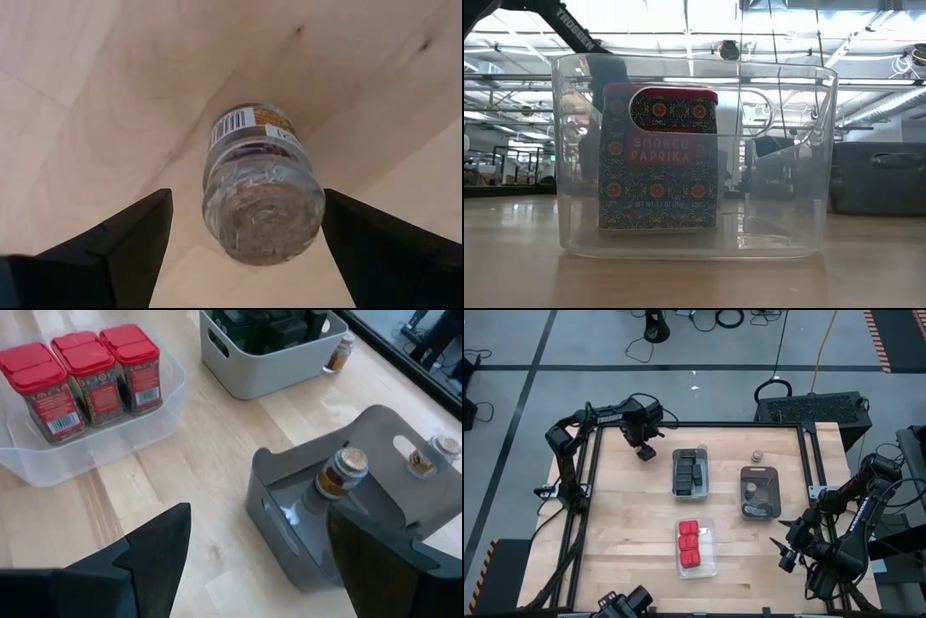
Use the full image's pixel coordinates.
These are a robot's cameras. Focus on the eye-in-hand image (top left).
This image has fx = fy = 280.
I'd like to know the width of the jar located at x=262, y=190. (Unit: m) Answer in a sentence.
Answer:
Width-wise, the jar located at x=262, y=190 comes in at 0.038 metres.
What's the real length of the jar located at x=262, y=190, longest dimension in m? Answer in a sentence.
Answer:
The longest visible dimension of the jar located at x=262, y=190 is 0.060 metres.
